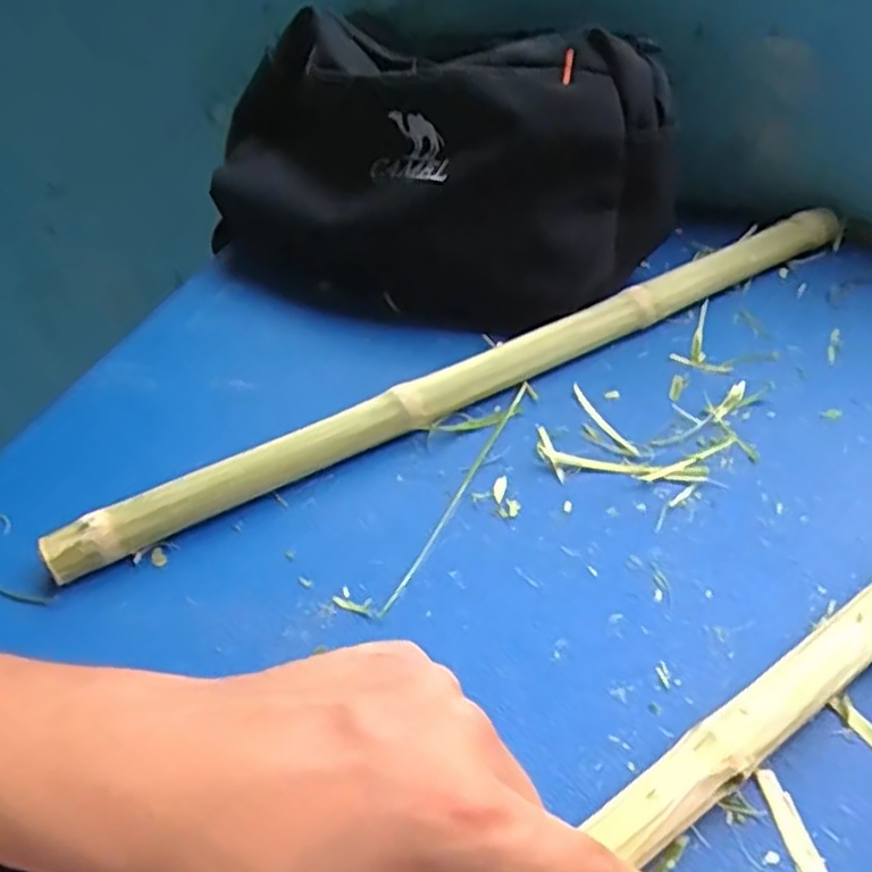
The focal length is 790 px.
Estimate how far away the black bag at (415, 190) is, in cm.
46.7
